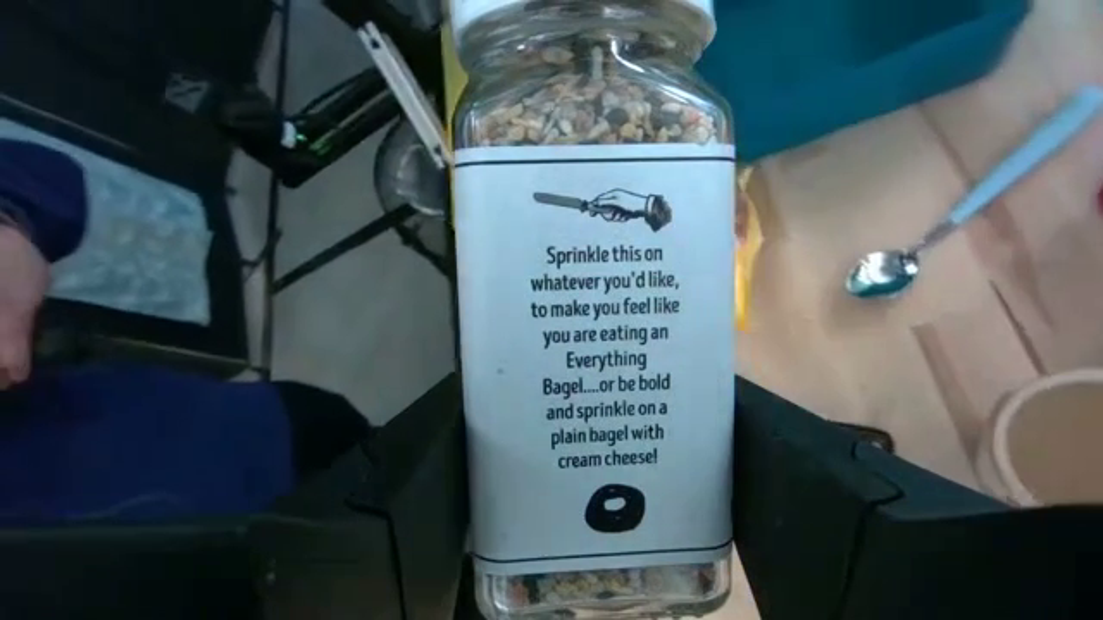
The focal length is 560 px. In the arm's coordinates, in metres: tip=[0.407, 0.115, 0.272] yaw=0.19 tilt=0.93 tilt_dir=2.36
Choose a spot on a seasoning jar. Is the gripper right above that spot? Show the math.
Seasoning jar: pixel (590, 293)
Going straight down, the gripper lands at: (603, 401)
Offset right in the picture ≈ 0.015 m (measured parallel to the ground, though from here the point appears left of the landing spot)
Offset up in the picture ≈ 0.010 m
Picture right, in the arm's axes = (cos(yaw), sin(yaw)) = (cos(0.19), sin(0.19)) = (0.982, 0.189)
Picture up, in the arm's axes = (-sin(yaw), cos(yaw)) = (-0.189, 0.982)
Move = offset right × picture right + offset up × picture up = 0.015 × (0.982, 0.189) + 0.010 × (-0.189, 0.982) = (0.013, 0.013) m
New position = tip + move = (0.407, 0.115) + (0.013, 0.013) = (0.420, 0.128) m
Length of the move = √(0.013² + 0.013²) = 0.018 m
Lined up (within 0.02 m)? 0.018 < 0.02, so yes
